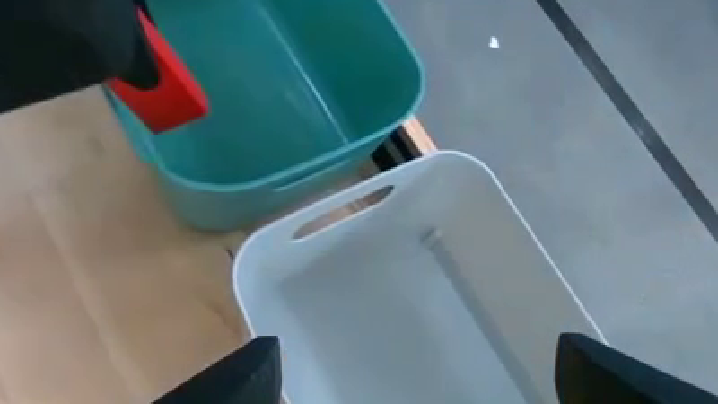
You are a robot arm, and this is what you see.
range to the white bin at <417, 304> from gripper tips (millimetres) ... 237
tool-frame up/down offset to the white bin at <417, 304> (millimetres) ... 90 down
